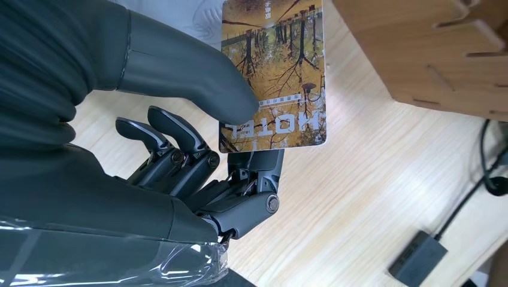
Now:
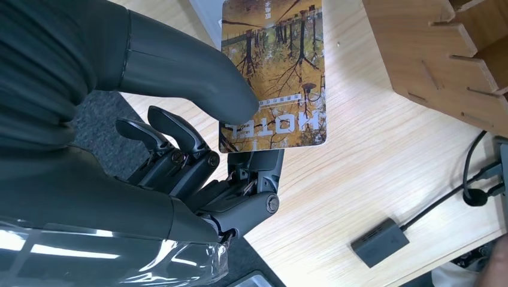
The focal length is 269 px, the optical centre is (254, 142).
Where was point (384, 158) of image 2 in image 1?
[400, 170]
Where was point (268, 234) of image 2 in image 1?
[299, 286]
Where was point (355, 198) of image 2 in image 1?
[381, 220]
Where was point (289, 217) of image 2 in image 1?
[318, 260]
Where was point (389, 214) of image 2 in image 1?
[419, 227]
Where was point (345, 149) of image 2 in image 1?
[359, 172]
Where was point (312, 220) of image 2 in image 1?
[342, 256]
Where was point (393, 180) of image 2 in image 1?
[414, 190]
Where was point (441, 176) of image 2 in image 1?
[459, 174]
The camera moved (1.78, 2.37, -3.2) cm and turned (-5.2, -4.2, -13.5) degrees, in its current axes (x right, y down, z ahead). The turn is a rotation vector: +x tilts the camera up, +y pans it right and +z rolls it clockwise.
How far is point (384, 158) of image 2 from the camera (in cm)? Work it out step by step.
Same point in image 1: (400, 170)
Lens distortion: small
Corrected for the turn = (400, 170) rotated by (5.2, 4.2, 13.5) degrees = (416, 183)
Parallax in x = 416 - 384 = 32 px
Pixels from centre = 416 - 254 = 162 px
Depth = (focal length × move right - pixels from centre × move ahead) / parallax = (269 × 1.78 - 162 × (-3.2)) / 32 = (478.82 - (-518.4)) / 32 = 997.22 / 32 = 31.2 cm
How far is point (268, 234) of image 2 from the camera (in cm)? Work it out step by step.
Same point in image 1: (299, 286)
Lens distortion: small
Corrected for the turn = (299, 286) rotated by (5.2, 4.2, 13.5) degrees = (286, 266)
Parallax in y = 266 - 234 = 32 px
Pixels from centre = 266 - 142 = 124 px
Depth = (focal length × move down - pixels from centre × move ahead) / parallax = (269 × 2.37 - 124 × (-3.2)) / 32 = (637.53 - (-396.8)) / 32 = 1034.33 / 32 = 32.3 cm
